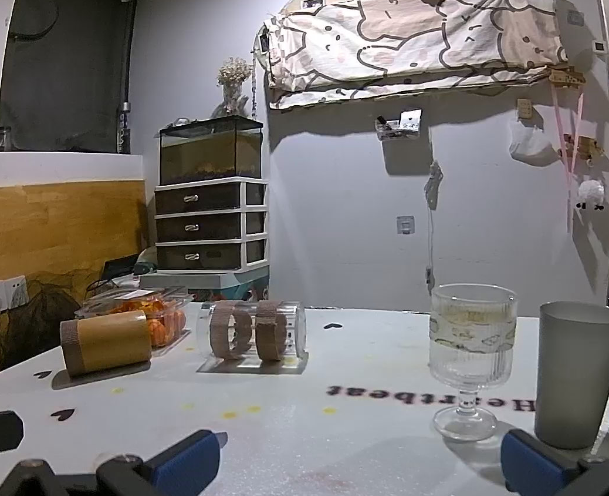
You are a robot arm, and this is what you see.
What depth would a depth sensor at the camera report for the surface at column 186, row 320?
It's roughly 0.76 metres from the lens.

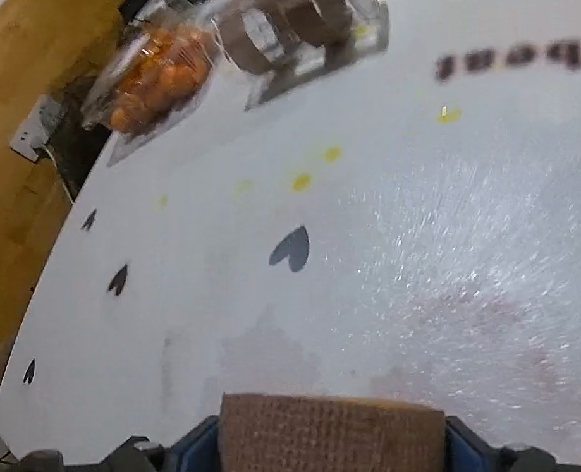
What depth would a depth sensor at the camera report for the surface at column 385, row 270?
It's roughly 0.22 metres from the lens.

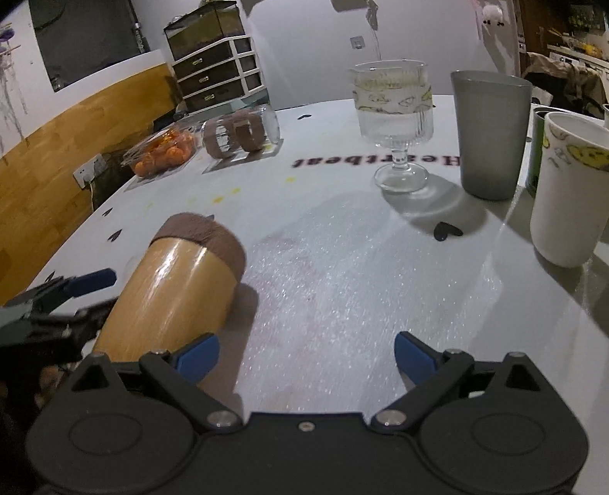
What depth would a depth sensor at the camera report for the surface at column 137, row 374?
It's roughly 0.07 metres from the lens.

